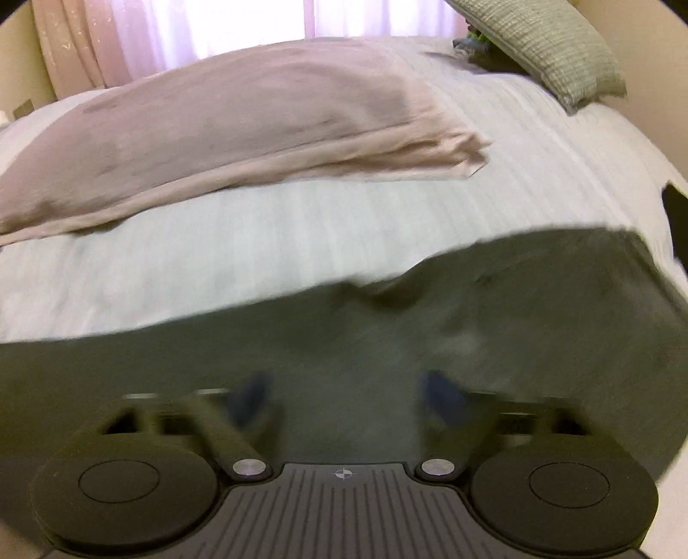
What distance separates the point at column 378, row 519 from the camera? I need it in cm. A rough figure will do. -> 5 cm
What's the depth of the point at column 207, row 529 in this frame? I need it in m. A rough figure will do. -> 0.04 m
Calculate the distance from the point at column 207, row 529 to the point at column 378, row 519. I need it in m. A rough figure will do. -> 0.03 m
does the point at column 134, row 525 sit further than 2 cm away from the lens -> Yes
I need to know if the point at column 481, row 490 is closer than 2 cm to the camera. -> No
